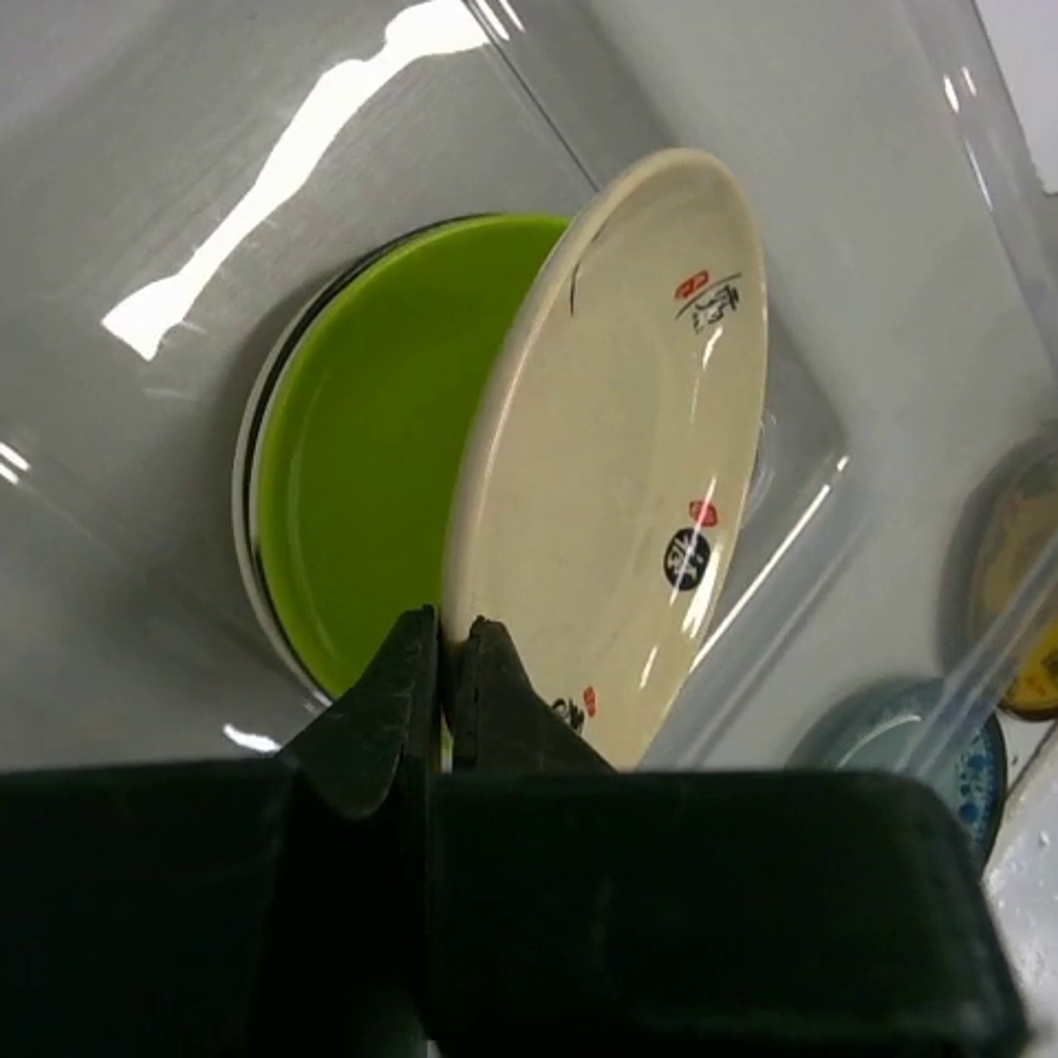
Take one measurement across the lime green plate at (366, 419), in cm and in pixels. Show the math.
True size ≈ 11.6 cm
Edge pixels: (298, 660), (444, 226)
Apparent size = √((444 − 298)² + (660 − 226)²) = 458 px
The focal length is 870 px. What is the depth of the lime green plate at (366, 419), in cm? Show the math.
Distance from the camera = focal length × true size ÷ apparent size = 870 × 11.6 ÷ 458 = 22.0 cm
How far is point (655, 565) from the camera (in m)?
0.22
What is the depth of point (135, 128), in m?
0.22
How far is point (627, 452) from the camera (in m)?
0.20
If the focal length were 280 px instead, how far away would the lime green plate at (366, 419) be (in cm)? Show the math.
Distance from the camera = focal length × true size ÷ apparent size = 280 × 11.6 ÷ 458 = 7.1 cm
